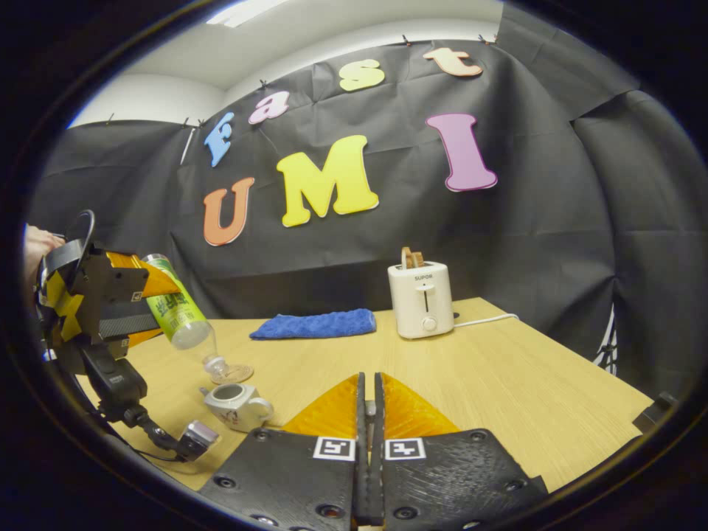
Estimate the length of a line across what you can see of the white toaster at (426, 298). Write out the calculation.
True size ≈ 12.5 cm
Edges: (392, 303), (451, 295)
Apparent size = √((451 − 392)² + (303 − 295)²) = 60 px
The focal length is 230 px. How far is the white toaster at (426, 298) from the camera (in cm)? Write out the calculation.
Distance from the camera = focal length × true size / apparent size = 230 × 12.5 / 60 = 47.9 cm
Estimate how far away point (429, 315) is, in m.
0.468
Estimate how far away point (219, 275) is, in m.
0.857
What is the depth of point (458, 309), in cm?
63.1
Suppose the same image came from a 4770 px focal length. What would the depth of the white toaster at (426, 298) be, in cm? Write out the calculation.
Distance from the camera = focal length × true size / apparent size = 4770 × 12.5 / 60 = 993.8 cm
